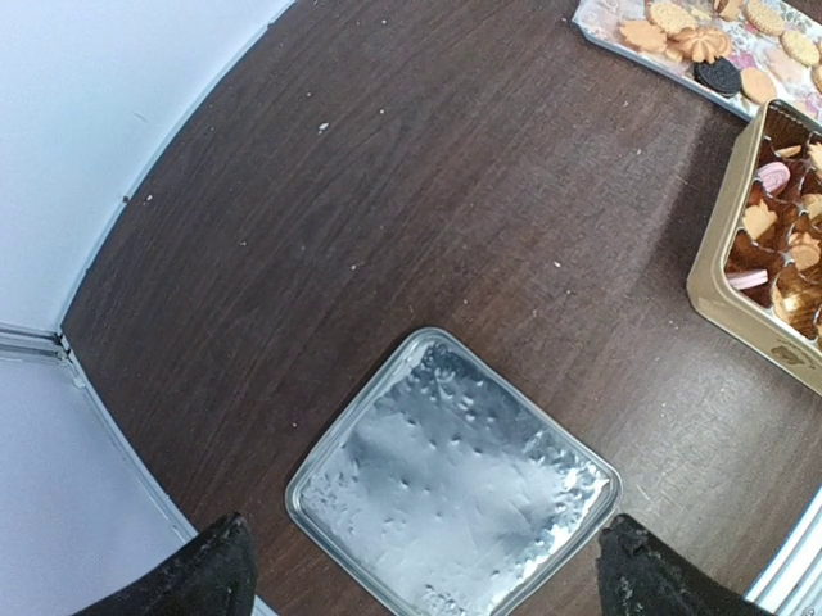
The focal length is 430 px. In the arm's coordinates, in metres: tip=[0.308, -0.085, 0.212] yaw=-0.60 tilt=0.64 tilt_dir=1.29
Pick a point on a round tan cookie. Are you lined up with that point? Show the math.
Round tan cookie: at (758, 86)
Going straight down, the gripper lands at: (492, 450)
Gap right in the image ≈ 0.264 m
Gap up in the image ≈ 0.298 m
Image right, in the arm's axes = (cos(yaw), sin(yaw)) = (cos(-0.60), sin(-0.60)) = (0.825, -0.565)
Image up, in the arm's axes = (-sin(yaw), cos(yaw)) = (0.565, 0.825)
Move = gap right × image right + gap up × image up = 0.264 × (0.825, -0.565) + 0.298 × (0.565, 0.825) = (0.386, 0.097) m
Goal = tip + move = (0.308, -0.085) + (0.386, 0.097) = (0.694, 0.012) m
Distance to move = √(0.386² + 0.097²) = 0.398 m
Lined up (within 0.02 m)? 0.398 ≥ 0.02, so no
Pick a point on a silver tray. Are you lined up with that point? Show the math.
Silver tray: at (443, 490)
Going straight down, the gripper lands at: (492, 450)
Gap right in the image ≈ -0.034 m
Gap up in the image ≈ -0.030 m
Image right, in the arm's axes = (cos(yaw), sin(yaw)) = (cos(-0.60), sin(-0.60)) = (0.825, -0.565)
Image up, in the arm's axes = (-sin(yaw), cos(yaw)) = (0.565, 0.825)
Move = gap right × image right + gap up × image up = -0.034 × (0.825, -0.565) + (-0.030) × (0.565, 0.825) = (-0.045, -0.006) m
Goal = tip + move = (0.308, -0.085) + (-0.045, -0.006) = (0.263, -0.091) m
Distance to move = √((-0.045)² + (-0.006)²) = 0.045 m
Lined up (within 0.02 m)? 0.045 ≥ 0.02, so no
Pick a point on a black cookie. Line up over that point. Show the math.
Black cookie: at (721, 76)
Going straight down, the gripper lands at: (492, 450)
Gap right in the image ≈ 0.220 m
Gap up in the image ≈ 0.298 m
Image right, in the arm's axes = (cos(yaw), sin(yaw)) = (cos(-0.60), sin(-0.60)) = (0.825, -0.565)
Image up, in the arm's axes = (-sin(yaw), cos(yaw)) = (0.565, 0.825)
Move = gap right × image right + gap up × image up = 0.220 × (0.825, -0.565) + 0.298 × (0.565, 0.825) = (0.350, 0.122) m
Goal = tip + move = (0.308, -0.085) + (0.350, 0.122) = (0.658, 0.037) m
Distance to move = √(0.350² + 0.122²) = 0.371 m
Already lined up (within 0.02 m)? 0.371 ≥ 0.02, so no
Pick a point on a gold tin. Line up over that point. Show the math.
Gold tin: at (777, 127)
Going straight down, the gripper lands at: (492, 450)
Gap right in the image ≈ 0.245 m
Gap up in the image ≈ 0.232 m
Image right, in the arm's axes = (cos(yaw), sin(yaw)) = (cos(-0.60), sin(-0.60)) = (0.825, -0.565)
Image up, in the arm's axes = (-sin(yaw), cos(yaw)) = (0.565, 0.825)
Move = gap right × image right + gap up × image up = 0.245 × (0.825, -0.565) + 0.232 × (0.565, 0.825) = (0.333, 0.053) m
Goal = tip + move = (0.308, -0.085) + (0.333, 0.053) = (0.641, -0.032) m
Distance to move = √(0.333² + 0.053²) = 0.337 m
Already lined up (within 0.02 m)? 0.337 ≥ 0.02, so no
